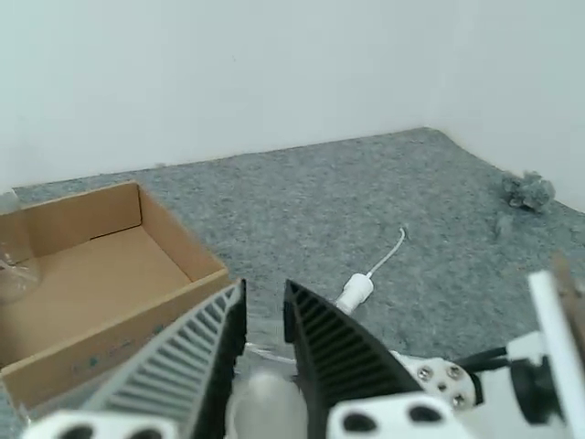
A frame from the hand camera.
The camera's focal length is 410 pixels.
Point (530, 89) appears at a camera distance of 29.1 inches.
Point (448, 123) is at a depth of 35.8 inches.
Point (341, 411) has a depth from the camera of 2.9 inches.
